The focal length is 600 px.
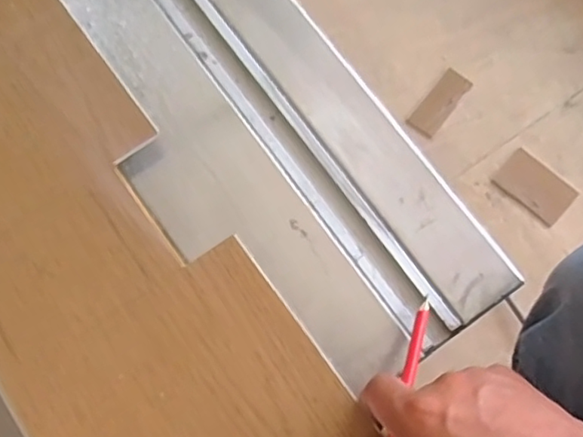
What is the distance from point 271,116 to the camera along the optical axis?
466 millimetres

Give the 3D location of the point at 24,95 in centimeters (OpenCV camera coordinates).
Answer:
(-19.7, -9.0, 45.3)

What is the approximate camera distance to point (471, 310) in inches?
16.66

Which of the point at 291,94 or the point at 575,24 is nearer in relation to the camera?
the point at 291,94

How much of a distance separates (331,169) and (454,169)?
34.0cm

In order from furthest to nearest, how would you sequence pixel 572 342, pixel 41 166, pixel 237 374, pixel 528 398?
pixel 41 166 → pixel 237 374 → pixel 572 342 → pixel 528 398

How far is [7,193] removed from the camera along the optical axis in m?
0.42

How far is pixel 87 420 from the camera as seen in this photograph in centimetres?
36.9

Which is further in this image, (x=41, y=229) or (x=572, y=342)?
(x=41, y=229)

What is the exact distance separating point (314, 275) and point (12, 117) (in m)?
0.25

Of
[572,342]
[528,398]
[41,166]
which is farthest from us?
[41,166]

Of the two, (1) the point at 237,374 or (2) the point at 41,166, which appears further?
(2) the point at 41,166

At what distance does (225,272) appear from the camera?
399 millimetres

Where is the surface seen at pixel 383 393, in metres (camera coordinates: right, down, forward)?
(0.052, 0.099, 0.335)

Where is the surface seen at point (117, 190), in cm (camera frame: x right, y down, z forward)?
(-12.1, -1.9, 42.0)

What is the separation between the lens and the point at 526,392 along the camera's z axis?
31.5cm

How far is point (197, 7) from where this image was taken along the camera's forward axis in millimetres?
487

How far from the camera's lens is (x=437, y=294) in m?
0.43

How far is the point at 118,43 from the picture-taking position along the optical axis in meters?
0.48

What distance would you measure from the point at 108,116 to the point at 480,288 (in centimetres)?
29.4

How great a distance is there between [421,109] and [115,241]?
1.558 feet

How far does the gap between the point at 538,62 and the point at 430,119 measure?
0.16 metres

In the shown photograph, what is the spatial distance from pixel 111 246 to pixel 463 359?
0.42m
